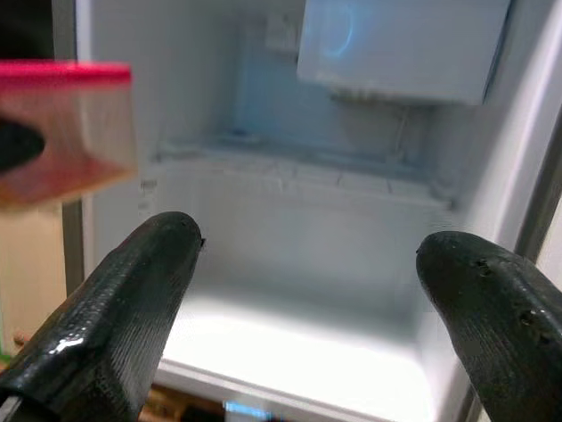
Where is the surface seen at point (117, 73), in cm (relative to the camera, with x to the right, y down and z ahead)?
(-8.6, -7.2, 18.6)

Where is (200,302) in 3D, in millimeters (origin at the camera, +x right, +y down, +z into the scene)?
(-100, 114, 448)

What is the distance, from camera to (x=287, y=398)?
1.130 ft

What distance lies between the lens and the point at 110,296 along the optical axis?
0.062m

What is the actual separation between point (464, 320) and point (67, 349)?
78 mm

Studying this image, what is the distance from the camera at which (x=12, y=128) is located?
0.151m

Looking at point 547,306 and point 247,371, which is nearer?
point 547,306

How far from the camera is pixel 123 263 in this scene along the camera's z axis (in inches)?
2.71

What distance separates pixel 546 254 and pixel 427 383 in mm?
193

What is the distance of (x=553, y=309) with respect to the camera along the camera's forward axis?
0.203ft

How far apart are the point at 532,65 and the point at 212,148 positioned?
0.349 meters

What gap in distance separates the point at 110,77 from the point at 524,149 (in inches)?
10.95

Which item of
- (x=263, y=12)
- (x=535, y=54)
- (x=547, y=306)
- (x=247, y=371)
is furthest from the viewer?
(x=263, y=12)

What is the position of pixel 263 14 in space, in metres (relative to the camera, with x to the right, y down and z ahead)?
(-0.025, -0.276, 0.501)

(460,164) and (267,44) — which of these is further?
(267,44)

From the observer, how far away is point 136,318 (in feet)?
0.213

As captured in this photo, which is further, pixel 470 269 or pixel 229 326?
pixel 229 326

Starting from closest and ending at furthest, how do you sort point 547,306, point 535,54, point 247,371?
point 547,306
point 535,54
point 247,371

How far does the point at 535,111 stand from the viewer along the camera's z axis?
0.834ft

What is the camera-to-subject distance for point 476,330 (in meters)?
0.076

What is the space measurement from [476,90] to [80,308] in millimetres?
348

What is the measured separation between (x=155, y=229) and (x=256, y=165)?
0.369m

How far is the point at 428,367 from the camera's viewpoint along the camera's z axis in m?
0.384
